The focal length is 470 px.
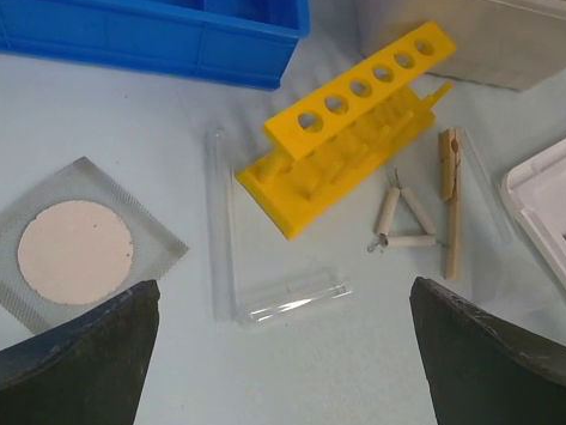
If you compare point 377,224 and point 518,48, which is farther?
point 518,48

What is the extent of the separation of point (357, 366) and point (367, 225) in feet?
0.444

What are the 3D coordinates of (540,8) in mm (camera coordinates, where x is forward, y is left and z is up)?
(443, -244, 193)

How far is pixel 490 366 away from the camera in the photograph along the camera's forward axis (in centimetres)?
9.3

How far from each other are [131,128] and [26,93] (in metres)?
0.092

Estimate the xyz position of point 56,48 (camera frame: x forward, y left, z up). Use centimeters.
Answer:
(41.2, 19.8, 14.3)

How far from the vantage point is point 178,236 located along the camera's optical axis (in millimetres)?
399

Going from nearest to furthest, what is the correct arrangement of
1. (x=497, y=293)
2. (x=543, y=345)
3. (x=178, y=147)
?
(x=543, y=345)
(x=178, y=147)
(x=497, y=293)

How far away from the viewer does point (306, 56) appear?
522 millimetres

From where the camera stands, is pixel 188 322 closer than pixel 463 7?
Yes

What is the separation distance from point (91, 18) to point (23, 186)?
14.6 centimetres

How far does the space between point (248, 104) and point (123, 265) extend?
7.96 inches

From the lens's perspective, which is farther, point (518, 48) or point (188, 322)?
point (518, 48)

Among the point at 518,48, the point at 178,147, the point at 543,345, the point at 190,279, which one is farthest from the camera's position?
the point at 518,48

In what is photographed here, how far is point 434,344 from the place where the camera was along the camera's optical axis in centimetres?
12.6

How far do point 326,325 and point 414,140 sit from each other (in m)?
0.237

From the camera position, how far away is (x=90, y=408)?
9.7 centimetres

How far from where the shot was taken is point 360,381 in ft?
1.295

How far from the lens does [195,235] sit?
15.88 inches

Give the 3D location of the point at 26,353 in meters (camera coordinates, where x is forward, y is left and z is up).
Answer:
(0.093, 0.051, -0.028)

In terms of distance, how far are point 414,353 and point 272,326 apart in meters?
0.136

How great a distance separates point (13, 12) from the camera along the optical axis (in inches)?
14.67

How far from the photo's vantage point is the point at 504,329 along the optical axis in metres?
0.104
